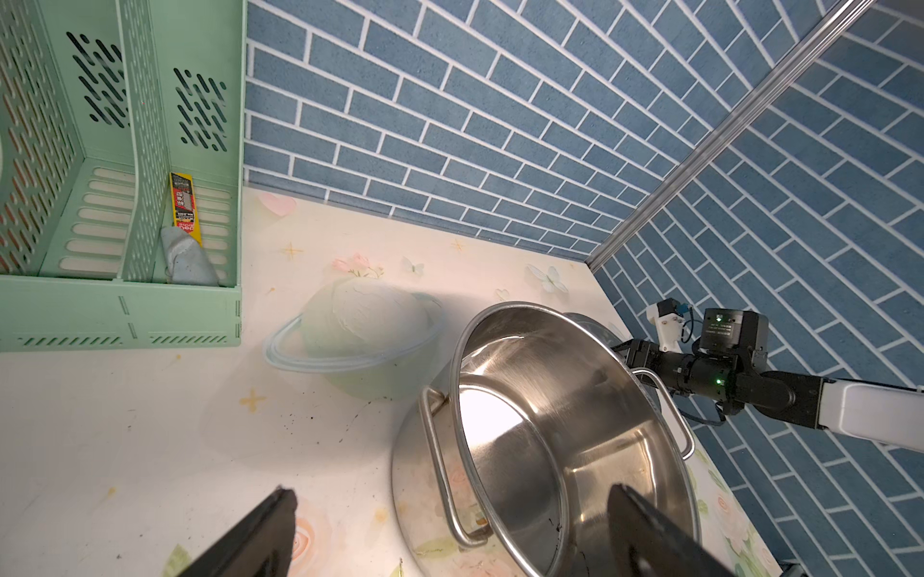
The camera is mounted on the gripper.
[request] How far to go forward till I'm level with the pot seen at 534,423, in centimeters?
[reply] 27 cm in the pointing direction.
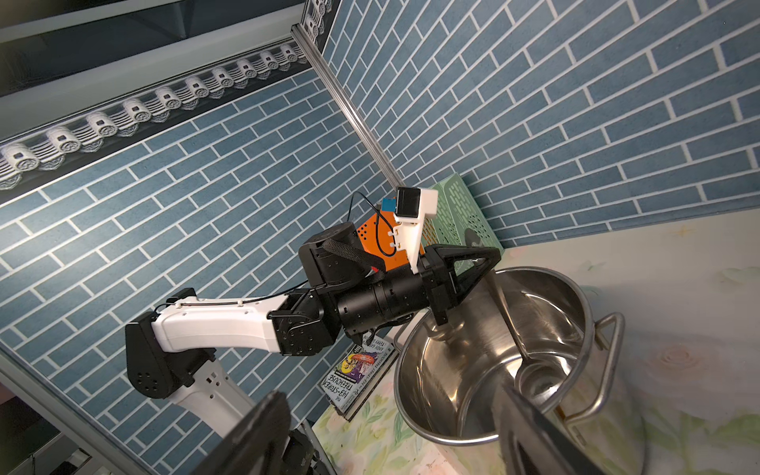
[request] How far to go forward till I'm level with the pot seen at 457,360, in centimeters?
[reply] 28 cm in the pointing direction.
